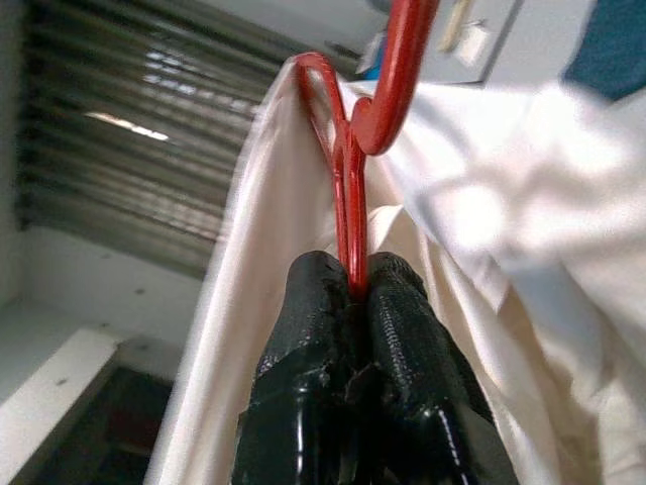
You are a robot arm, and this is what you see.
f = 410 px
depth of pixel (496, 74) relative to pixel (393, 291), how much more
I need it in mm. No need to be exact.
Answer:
~470 mm.
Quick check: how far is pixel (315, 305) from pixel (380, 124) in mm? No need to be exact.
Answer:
~31 mm.
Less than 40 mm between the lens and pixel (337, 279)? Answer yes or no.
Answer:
No.
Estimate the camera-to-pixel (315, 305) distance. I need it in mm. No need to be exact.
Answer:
~69 mm.
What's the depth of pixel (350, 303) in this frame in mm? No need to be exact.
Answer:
~77 mm.
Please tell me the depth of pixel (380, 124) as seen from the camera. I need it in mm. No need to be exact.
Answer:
~64 mm.
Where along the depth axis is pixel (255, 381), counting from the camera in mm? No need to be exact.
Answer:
~63 mm.
